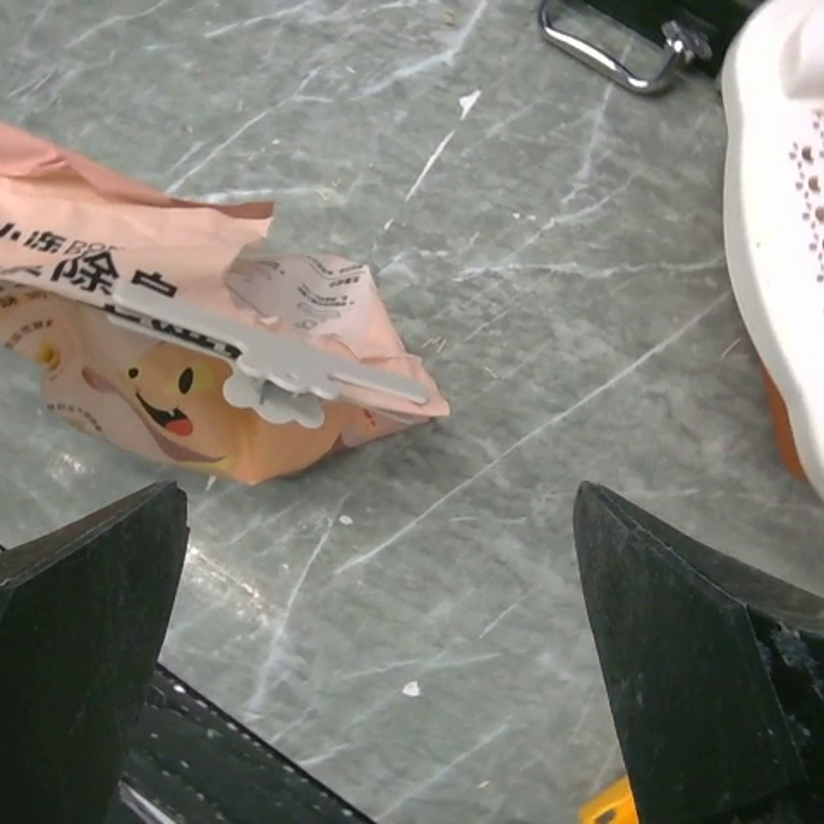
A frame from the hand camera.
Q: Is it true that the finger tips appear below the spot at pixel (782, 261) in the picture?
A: yes
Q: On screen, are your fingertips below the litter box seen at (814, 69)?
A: yes
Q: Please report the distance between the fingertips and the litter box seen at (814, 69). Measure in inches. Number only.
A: 12.8
